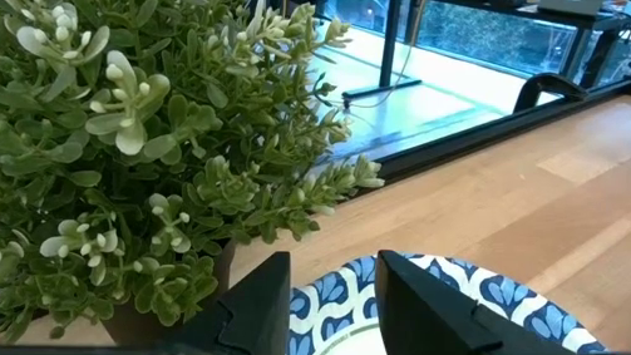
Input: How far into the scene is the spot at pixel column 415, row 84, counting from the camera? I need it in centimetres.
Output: 349.9 cm
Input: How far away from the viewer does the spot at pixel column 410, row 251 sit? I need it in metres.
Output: 0.314 m
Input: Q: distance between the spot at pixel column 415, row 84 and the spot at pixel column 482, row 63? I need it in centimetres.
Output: 69.1 cm
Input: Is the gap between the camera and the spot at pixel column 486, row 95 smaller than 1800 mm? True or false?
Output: false
